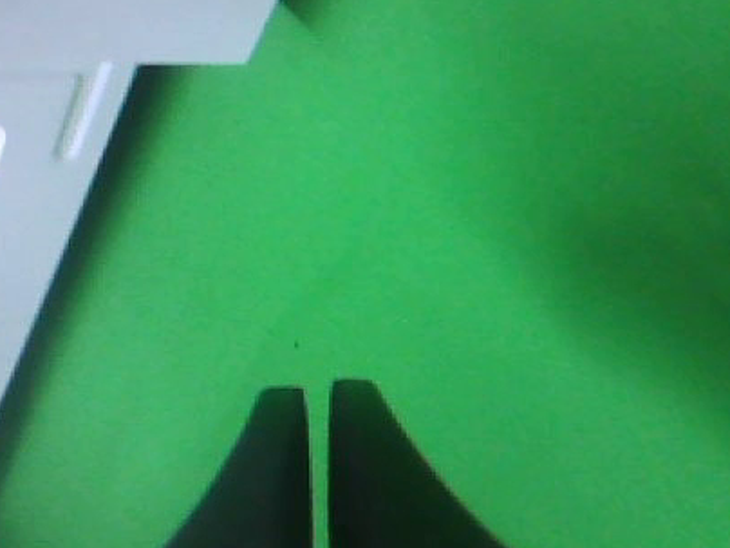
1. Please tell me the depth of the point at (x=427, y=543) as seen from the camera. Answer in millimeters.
Depth: 83 mm.
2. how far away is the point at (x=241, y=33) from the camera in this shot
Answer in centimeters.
It's about 16.6 cm away.
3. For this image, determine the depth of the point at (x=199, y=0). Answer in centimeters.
15.3 cm from the camera.
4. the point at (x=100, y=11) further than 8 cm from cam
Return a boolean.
True
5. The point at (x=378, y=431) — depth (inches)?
That's 4.1 in.
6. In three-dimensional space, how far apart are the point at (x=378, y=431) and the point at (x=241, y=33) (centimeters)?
Estimated: 9.1 cm.
